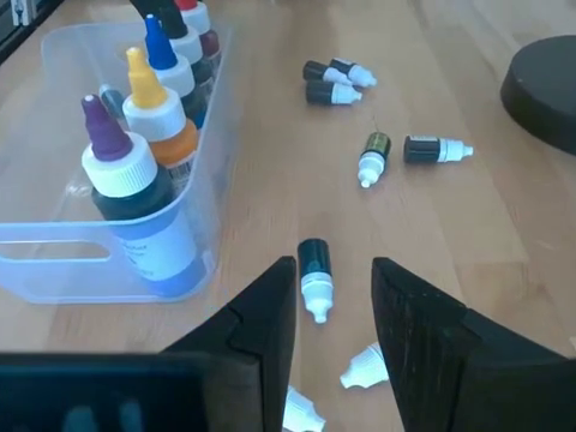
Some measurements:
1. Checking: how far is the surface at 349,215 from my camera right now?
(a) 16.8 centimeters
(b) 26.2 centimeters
b
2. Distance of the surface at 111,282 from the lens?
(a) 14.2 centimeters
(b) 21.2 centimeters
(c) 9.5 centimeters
b
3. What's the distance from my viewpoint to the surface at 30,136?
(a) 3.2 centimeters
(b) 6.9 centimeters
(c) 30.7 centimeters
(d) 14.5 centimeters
c
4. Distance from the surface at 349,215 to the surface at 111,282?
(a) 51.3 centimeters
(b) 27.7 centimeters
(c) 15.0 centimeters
c
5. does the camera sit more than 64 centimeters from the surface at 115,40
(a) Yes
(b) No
b
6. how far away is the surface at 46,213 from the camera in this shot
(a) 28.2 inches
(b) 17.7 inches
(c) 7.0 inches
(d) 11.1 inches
d
